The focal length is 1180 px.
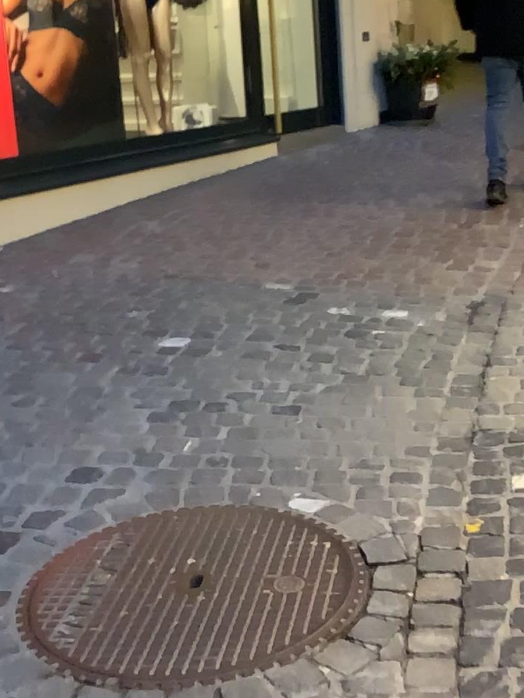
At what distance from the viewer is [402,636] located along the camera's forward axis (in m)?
2.34

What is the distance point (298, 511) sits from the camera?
9.43ft

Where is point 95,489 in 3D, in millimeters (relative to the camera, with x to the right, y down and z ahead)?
(-415, 346, 3052)

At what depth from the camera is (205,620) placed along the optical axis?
244cm

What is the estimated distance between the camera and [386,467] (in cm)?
307

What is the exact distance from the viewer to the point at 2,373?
3.89 m

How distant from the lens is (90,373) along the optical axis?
12.7 ft

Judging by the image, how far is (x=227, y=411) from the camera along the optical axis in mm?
3495

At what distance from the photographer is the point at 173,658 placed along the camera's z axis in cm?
232

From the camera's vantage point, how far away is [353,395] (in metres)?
3.56
